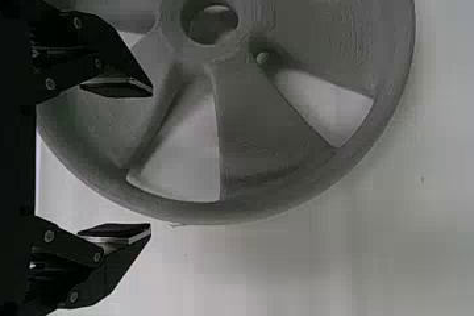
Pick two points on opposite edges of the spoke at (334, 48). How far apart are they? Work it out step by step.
Physical span ≈ 7.1 cm
Opposite edges: (277, 48), (369, 48)
Span in pixels = 369 - 277 = 92 px
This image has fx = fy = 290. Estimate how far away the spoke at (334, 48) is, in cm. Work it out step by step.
Depth = focal length × physical span / span in pixels = 290 × 7.1 / 92 = 22.4 cm
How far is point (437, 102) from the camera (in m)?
0.230
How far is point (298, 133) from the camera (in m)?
0.215
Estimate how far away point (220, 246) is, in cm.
22.5
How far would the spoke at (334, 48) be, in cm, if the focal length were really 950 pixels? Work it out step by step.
Depth = focal length × physical span / span in pixels = 950 × 7.1 / 92 = 73.3 cm
